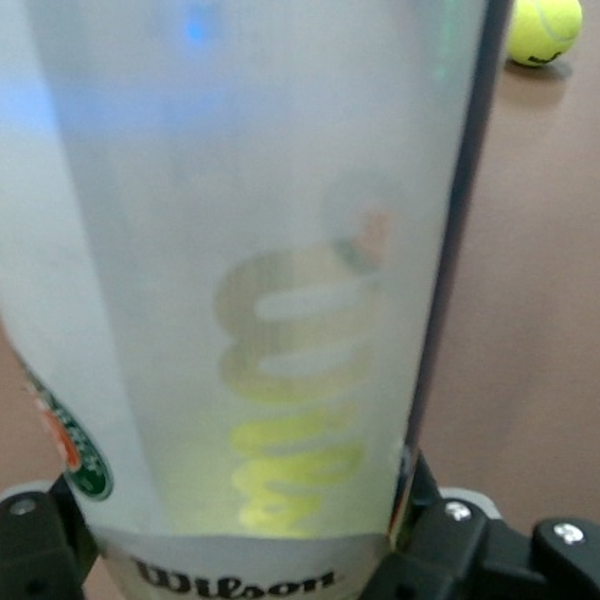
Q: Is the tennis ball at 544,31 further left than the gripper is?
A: No
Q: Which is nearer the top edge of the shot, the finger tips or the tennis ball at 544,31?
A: The tennis ball at 544,31
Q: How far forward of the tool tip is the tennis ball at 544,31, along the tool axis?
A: 31.9 cm
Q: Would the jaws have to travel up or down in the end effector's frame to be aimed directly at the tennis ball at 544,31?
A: Up
